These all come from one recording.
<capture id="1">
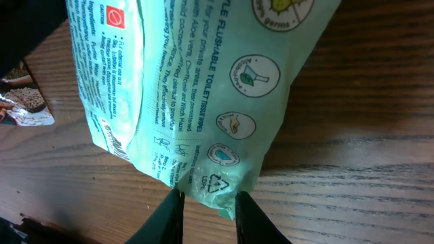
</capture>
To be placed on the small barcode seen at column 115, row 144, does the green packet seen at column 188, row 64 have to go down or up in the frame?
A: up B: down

B

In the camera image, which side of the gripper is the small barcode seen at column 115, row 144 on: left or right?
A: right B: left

B

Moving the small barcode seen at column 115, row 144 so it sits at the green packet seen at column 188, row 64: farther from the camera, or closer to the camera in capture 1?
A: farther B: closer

B

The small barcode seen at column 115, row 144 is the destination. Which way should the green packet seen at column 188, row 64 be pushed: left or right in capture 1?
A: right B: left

B

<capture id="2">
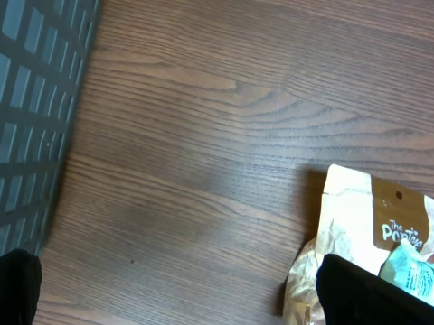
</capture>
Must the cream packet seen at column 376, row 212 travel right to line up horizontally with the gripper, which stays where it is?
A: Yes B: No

B

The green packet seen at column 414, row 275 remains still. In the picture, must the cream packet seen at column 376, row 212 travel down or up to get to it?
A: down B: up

A

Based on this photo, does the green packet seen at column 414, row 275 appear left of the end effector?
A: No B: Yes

A

